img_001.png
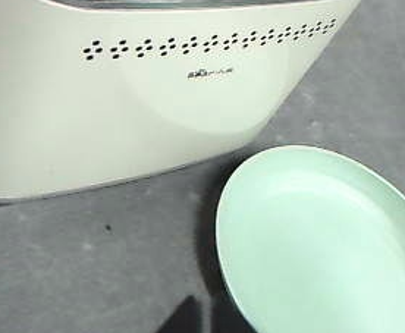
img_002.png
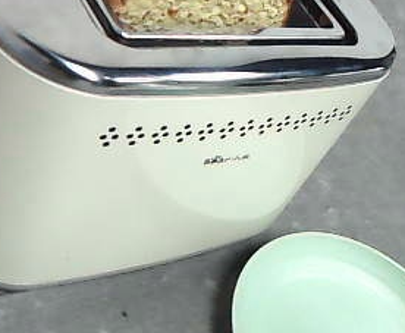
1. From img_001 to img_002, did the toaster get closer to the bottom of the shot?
yes
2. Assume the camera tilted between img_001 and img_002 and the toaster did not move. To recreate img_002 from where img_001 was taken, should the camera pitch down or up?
up
